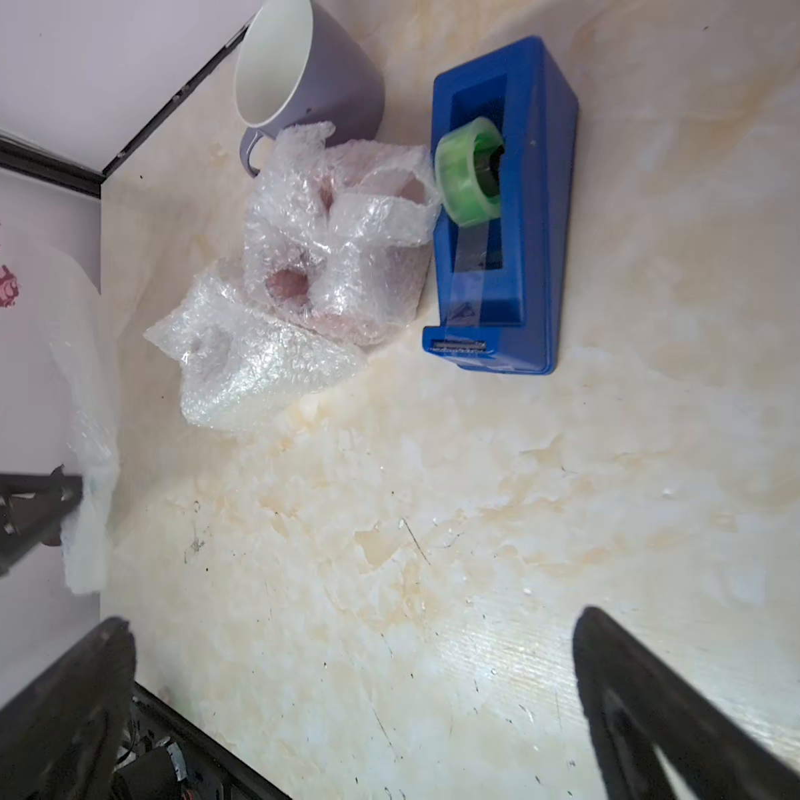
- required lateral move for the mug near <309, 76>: Left
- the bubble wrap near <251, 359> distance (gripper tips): 245 mm
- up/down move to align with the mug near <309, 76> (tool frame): 126 mm up
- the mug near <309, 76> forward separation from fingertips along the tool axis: 282 mm
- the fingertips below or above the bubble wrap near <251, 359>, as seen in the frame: Below
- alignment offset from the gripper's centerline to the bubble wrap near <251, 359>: 75 mm to the left and 39 mm down
